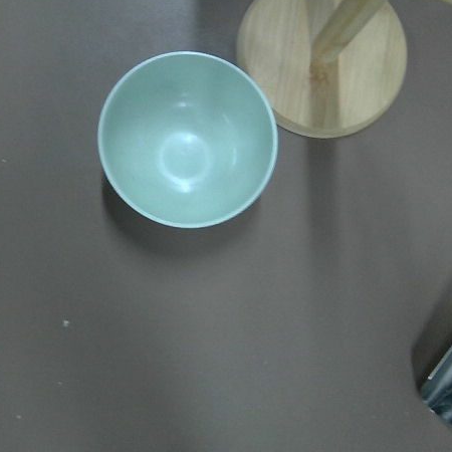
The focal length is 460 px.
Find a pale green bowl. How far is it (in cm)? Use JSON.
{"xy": [188, 128], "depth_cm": 39.5}
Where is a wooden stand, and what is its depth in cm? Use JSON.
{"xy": [322, 42], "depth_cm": 37.6}
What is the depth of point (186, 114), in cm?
39.2
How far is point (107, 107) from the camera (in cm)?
34.6
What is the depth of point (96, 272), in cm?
39.3
